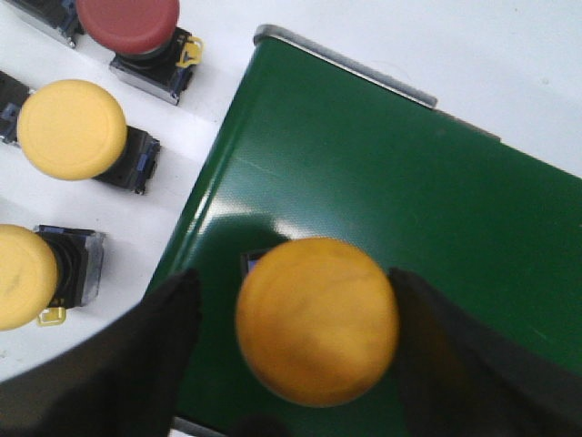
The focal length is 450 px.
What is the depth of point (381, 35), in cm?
26.9
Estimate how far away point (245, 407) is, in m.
0.173
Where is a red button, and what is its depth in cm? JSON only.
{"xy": [128, 26], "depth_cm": 17.5}
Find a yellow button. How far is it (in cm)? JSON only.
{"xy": [71, 122], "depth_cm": 16.9}
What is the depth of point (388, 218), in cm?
18.6
